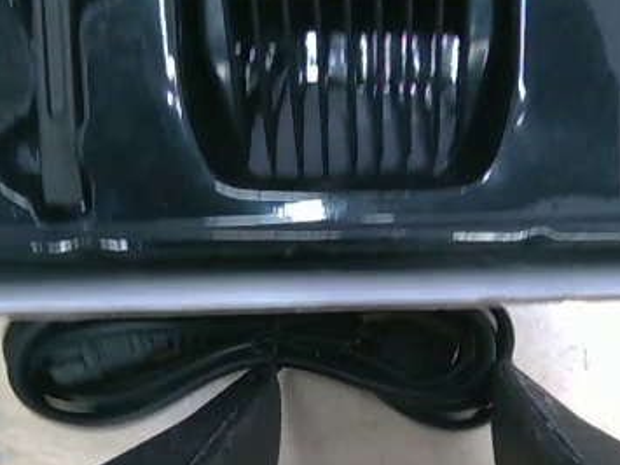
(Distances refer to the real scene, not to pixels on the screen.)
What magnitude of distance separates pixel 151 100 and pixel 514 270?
0.06 metres

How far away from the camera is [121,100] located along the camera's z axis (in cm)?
10.9

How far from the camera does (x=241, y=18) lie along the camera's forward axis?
11.2 centimetres

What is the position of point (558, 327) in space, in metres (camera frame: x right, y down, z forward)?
(0.059, 0.023, 0.158)

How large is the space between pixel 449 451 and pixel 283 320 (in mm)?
52

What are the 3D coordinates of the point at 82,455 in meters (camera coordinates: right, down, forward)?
(-0.054, 0.054, 0.168)

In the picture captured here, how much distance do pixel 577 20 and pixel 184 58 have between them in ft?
0.20

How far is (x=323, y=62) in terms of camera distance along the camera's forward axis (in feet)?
0.36

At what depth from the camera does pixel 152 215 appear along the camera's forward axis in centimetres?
10.9

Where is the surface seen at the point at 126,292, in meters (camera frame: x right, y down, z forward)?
(-0.027, 0.009, 0.107)

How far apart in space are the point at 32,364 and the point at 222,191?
7.5 cm

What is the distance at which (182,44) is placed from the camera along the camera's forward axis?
110mm

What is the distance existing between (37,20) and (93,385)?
82mm

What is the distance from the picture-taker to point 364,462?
0.16m

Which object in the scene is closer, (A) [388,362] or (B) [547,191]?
(B) [547,191]

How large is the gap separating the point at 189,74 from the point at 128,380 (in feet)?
0.26

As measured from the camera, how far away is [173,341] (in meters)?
0.16

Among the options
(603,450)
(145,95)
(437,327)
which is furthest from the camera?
(437,327)

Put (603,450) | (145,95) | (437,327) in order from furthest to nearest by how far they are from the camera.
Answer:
(437,327) > (145,95) > (603,450)

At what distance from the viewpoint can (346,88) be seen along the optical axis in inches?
4.32

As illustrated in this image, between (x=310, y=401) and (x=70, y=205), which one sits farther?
(x=310, y=401)

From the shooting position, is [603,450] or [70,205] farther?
[70,205]

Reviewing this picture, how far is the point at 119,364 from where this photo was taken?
0.16m
